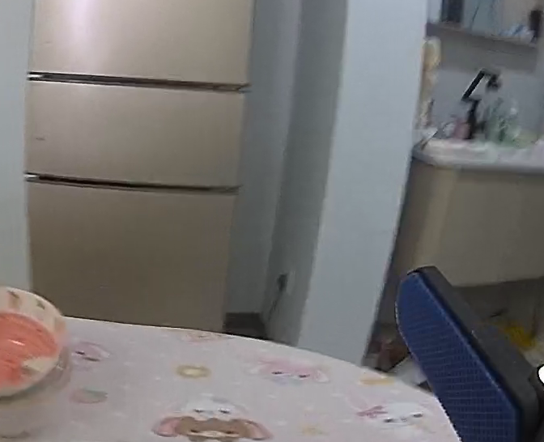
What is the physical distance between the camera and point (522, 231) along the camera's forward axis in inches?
60.94

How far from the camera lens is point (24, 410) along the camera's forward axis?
12.86 inches

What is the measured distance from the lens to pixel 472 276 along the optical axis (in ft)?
5.127

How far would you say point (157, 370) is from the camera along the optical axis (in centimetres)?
49.4

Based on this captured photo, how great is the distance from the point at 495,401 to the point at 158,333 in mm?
519

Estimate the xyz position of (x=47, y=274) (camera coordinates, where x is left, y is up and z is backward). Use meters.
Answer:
(0.562, -0.154, -1.176)

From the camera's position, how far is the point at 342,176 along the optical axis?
1.334 metres

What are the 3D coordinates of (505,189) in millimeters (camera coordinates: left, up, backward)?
(-747, 69, -1462)

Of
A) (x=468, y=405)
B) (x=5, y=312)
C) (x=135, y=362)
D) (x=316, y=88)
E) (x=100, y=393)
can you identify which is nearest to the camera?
(x=468, y=405)

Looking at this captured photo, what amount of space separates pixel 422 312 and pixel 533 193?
5.356 ft

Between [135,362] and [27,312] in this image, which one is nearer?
[27,312]

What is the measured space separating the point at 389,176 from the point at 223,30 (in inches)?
24.16

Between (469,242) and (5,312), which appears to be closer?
(5,312)

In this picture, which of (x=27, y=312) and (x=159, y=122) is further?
(x=159, y=122)

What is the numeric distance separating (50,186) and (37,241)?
0.153 m

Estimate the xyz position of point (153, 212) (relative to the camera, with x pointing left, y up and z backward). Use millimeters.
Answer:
(283, 18, -1174)

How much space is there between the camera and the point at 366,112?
4.225ft

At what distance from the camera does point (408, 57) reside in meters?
1.263

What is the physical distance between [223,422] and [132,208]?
0.812 meters

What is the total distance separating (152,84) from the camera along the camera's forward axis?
3.533 feet

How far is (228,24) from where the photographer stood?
1.067m

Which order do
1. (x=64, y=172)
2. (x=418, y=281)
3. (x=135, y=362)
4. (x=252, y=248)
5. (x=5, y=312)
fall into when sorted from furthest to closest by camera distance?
1. (x=252, y=248)
2. (x=64, y=172)
3. (x=135, y=362)
4. (x=5, y=312)
5. (x=418, y=281)

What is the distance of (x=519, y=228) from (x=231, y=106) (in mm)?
1067
